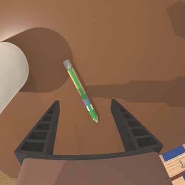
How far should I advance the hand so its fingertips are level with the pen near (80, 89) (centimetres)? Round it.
About 3 centimetres.

